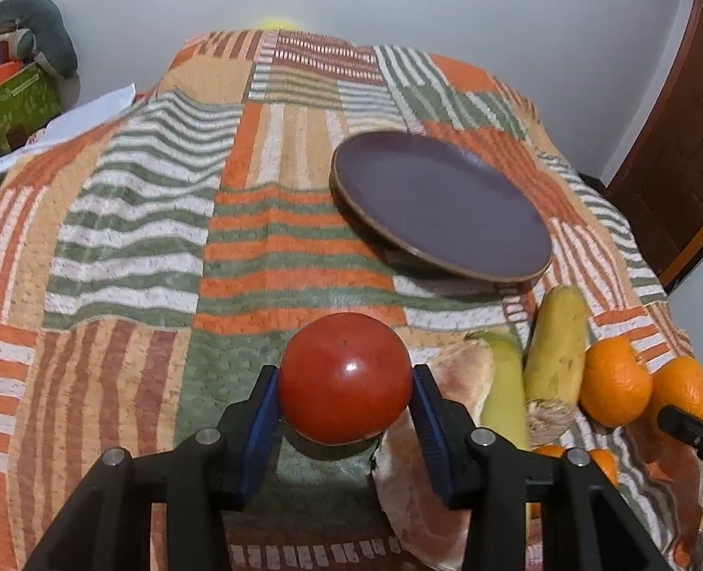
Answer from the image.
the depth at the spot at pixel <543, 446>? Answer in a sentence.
The camera is separated from the spot at pixel <543, 446> by 13.4 cm.
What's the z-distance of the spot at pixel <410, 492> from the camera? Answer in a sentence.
The distance from the camera to the spot at pixel <410, 492> is 10.5 cm.
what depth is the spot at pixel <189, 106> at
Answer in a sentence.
The camera sees the spot at pixel <189, 106> at a depth of 29.2 cm.
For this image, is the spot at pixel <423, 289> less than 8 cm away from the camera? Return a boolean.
False
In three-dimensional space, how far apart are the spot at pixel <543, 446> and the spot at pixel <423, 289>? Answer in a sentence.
In the real scene, the spot at pixel <543, 446> and the spot at pixel <423, 289> are separated by 12.0 cm, point to point.
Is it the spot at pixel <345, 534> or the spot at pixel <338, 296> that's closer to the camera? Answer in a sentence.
Measured from the camera, the closer of the spot at pixel <345, 534> and the spot at pixel <338, 296> is the spot at pixel <345, 534>.
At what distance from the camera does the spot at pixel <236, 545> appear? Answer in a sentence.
The spot at pixel <236, 545> lies at roughly 8.9 cm from the camera.
